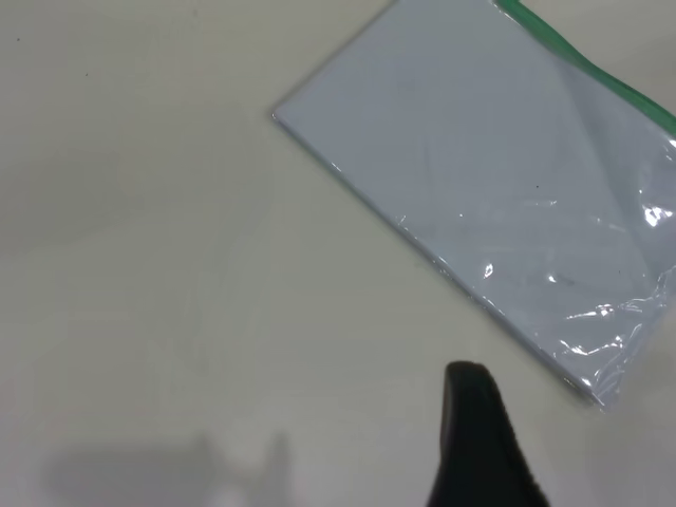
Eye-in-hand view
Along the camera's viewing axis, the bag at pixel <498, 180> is 489 mm out.
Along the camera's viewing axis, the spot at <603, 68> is 541 mm out.
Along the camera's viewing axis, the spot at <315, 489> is 400 mm out.
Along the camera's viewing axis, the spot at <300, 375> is 418 mm out.
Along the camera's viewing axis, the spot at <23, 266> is 397 mm out.
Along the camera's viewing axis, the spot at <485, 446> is 94 mm out.
